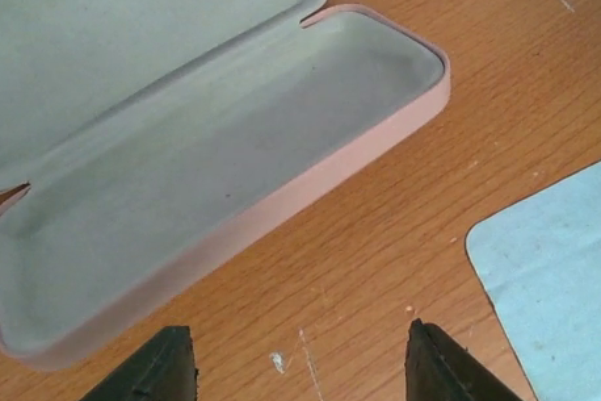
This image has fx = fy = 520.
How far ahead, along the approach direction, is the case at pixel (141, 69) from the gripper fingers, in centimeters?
12.4

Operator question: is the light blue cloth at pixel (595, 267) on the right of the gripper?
yes

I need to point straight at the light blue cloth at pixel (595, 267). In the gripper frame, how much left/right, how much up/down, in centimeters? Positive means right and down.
[12.3, 5.4]

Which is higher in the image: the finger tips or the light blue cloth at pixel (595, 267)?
the light blue cloth at pixel (595, 267)

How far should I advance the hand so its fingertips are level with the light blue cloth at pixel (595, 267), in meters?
0.105

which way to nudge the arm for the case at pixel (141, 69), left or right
left

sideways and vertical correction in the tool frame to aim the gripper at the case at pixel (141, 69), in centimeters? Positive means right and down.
[-6.1, -2.4]

